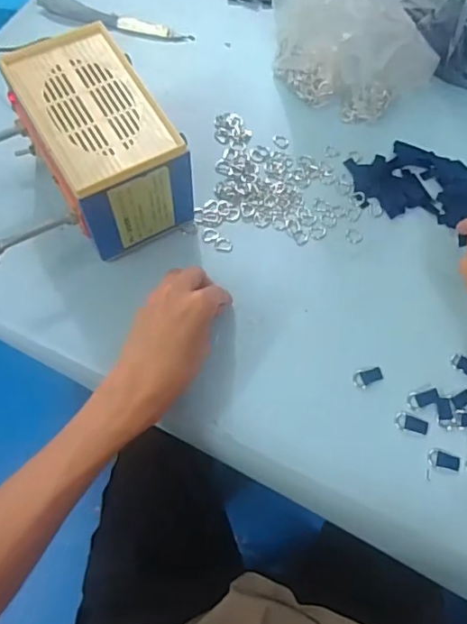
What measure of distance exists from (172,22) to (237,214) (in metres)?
0.32

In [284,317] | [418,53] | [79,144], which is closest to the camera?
[79,144]

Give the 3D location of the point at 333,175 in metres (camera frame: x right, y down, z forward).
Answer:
(0.119, -0.162, 0.628)

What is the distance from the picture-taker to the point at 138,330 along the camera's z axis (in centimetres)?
46.7

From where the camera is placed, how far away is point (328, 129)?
0.66m

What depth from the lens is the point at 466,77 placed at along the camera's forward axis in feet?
2.12

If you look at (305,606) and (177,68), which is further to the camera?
(177,68)

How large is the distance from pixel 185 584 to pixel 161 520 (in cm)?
8.5

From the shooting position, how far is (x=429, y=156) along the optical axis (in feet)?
2.07

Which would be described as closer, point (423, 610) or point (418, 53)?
point (423, 610)

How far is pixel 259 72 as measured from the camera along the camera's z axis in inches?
27.13

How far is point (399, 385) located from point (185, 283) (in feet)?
0.78

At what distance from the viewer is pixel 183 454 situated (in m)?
0.67

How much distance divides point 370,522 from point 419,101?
0.50 m

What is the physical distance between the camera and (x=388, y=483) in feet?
1.63

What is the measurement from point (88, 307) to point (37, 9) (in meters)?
0.43

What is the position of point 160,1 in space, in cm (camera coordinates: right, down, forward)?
(-9.9, -42.3, 73.8)

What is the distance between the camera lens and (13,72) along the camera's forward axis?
51.8 cm

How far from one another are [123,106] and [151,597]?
541 mm

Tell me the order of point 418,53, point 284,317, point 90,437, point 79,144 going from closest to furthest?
point 90,437, point 79,144, point 284,317, point 418,53

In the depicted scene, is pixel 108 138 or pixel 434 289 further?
pixel 434 289

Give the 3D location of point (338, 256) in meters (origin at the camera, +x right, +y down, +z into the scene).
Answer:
(0.117, -0.061, 0.586)

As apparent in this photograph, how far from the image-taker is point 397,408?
0.52m
